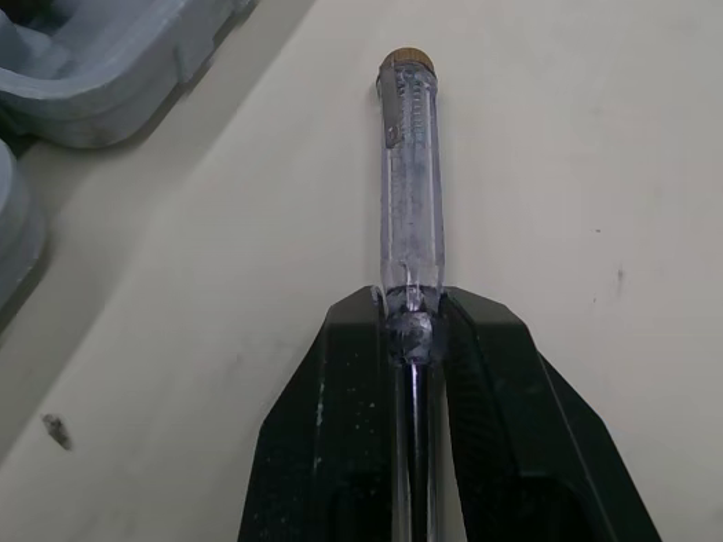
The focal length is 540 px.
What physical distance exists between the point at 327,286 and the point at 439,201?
2.9cm

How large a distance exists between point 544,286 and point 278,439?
0.227 ft

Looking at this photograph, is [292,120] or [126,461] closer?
[126,461]

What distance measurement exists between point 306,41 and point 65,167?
6.6 centimetres

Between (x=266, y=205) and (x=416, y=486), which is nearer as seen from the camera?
(x=416, y=486)

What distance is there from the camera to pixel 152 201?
0.114m

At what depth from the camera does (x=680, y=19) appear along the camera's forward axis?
15.3 cm

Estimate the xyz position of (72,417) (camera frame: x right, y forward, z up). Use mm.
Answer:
(-50, 94, -26)

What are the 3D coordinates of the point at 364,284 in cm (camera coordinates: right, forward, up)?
(0.1, 10.9, -0.3)

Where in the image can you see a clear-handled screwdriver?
[411, 190]

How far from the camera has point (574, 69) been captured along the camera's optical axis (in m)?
0.141

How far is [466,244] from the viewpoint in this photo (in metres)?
0.115

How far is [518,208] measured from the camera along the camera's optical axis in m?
0.119

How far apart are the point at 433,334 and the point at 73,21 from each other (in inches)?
4.46

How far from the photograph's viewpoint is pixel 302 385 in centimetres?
7.0

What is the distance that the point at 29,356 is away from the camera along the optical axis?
0.322 ft

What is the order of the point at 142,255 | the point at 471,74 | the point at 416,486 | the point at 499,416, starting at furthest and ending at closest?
the point at 471,74 → the point at 142,255 → the point at 416,486 → the point at 499,416

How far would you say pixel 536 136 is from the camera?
0.423 ft
